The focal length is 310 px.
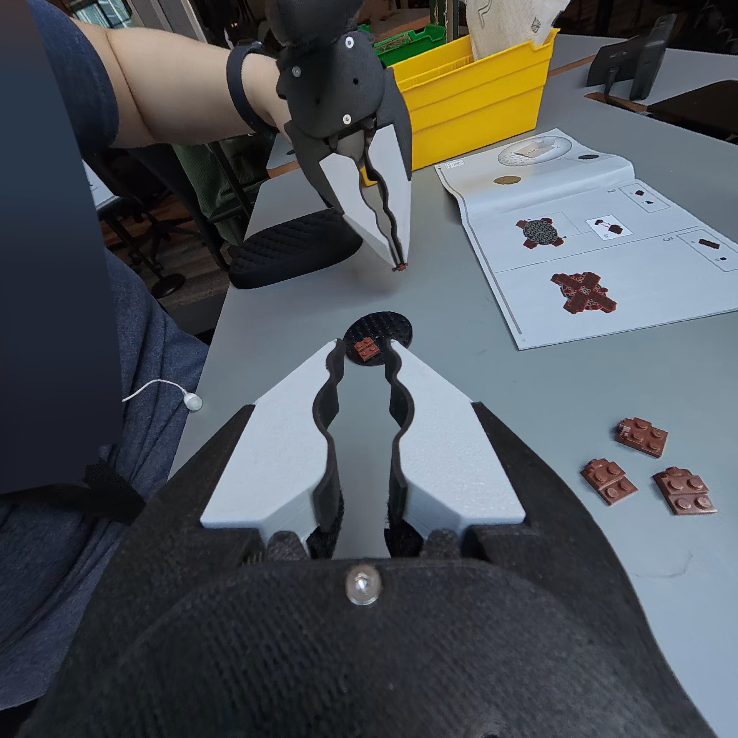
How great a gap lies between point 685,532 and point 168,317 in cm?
43.9

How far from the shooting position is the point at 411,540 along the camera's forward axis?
0.17 meters

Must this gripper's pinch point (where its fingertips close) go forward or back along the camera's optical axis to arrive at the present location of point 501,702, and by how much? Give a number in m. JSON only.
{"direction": "back", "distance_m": 0.114}

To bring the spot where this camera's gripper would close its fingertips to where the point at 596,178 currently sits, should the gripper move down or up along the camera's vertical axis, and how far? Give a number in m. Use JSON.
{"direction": "up", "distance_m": 0.189}

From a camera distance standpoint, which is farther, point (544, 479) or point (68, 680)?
point (544, 479)

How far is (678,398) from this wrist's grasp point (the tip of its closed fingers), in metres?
0.19

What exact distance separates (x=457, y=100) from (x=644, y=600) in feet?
1.79

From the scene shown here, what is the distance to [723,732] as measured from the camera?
11.0 cm

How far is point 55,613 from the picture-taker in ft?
0.67

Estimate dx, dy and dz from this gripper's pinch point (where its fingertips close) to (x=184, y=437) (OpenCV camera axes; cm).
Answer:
(-15.8, 7.2, 11.4)

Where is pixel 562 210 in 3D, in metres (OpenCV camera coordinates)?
(0.201, -0.164, 0.321)

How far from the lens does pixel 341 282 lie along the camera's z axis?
1.150ft

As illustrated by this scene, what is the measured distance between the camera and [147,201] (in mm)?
2342

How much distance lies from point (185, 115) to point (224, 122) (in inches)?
1.86

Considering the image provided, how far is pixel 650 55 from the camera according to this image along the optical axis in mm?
393

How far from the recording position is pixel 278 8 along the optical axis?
0.469 feet

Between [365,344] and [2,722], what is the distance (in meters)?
0.45

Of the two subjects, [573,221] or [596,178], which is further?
[596,178]

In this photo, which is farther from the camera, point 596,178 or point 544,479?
point 596,178

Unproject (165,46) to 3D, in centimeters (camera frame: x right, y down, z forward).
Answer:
(-20.2, -32.0, 30.8)

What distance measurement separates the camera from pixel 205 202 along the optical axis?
1064 mm

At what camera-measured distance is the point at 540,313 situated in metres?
0.25

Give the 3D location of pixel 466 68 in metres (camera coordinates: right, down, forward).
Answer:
(0.123, -0.382, 0.394)

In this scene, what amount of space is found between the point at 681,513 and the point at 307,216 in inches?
18.63

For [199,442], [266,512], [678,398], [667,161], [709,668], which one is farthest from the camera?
[667,161]

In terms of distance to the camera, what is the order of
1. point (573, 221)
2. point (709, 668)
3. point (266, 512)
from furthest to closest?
point (573, 221) > point (709, 668) > point (266, 512)

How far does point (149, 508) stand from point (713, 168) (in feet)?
1.64
